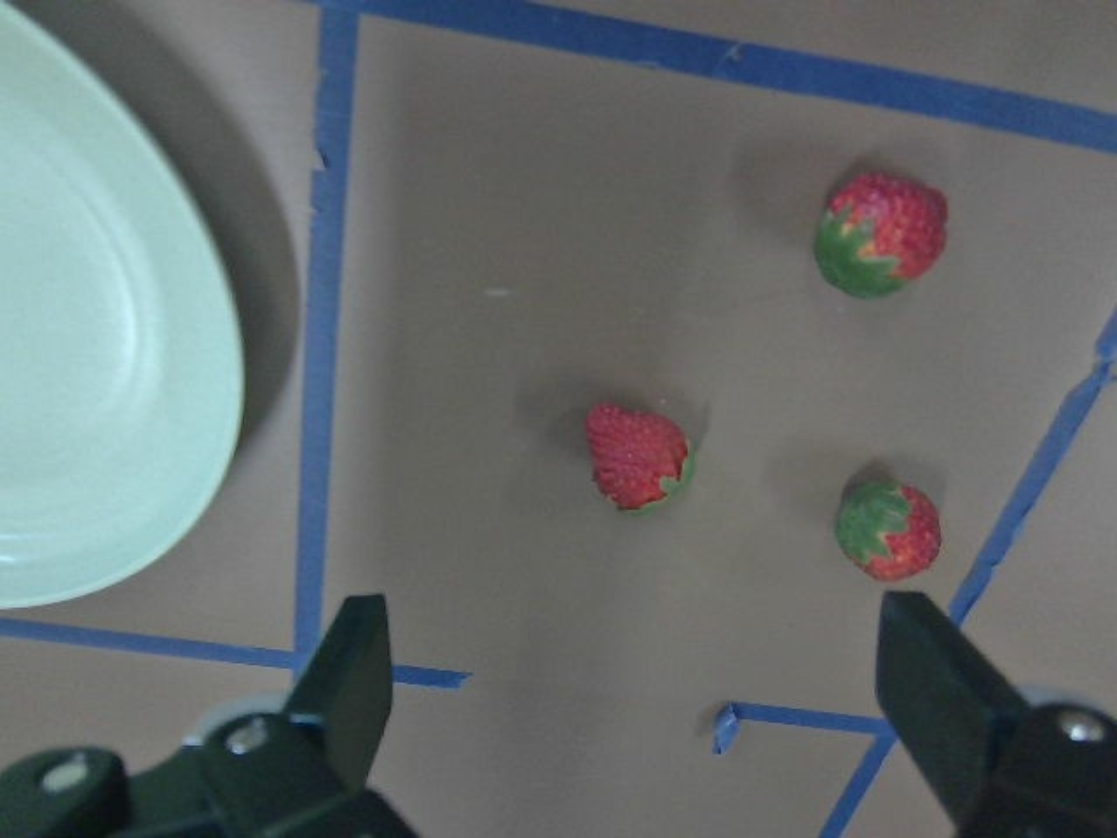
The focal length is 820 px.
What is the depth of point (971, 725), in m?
0.11
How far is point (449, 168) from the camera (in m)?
0.22
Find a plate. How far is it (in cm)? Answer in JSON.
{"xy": [123, 367], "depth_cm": 24.2}
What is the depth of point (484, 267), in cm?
23.4
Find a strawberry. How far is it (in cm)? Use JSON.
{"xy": [882, 227], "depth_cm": 20.2}
